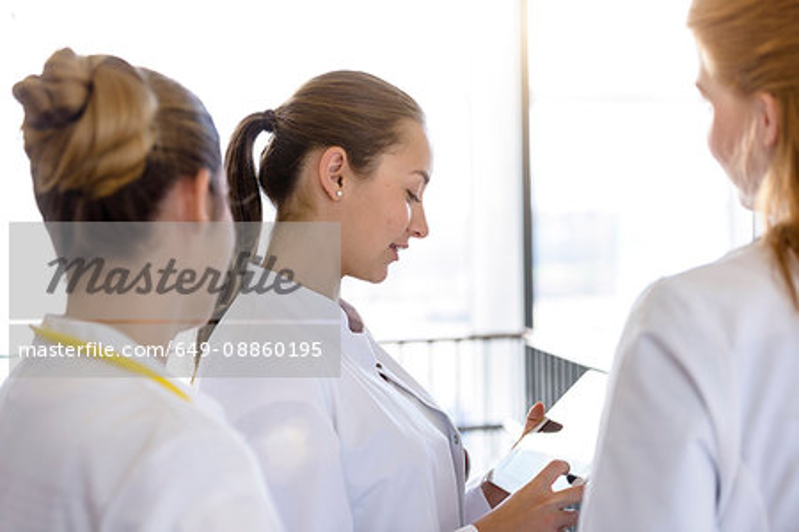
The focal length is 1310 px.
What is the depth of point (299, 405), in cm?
142.9
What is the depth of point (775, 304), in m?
1.12
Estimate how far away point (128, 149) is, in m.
1.06
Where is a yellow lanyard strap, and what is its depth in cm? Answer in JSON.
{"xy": [109, 359], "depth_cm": 104.3}
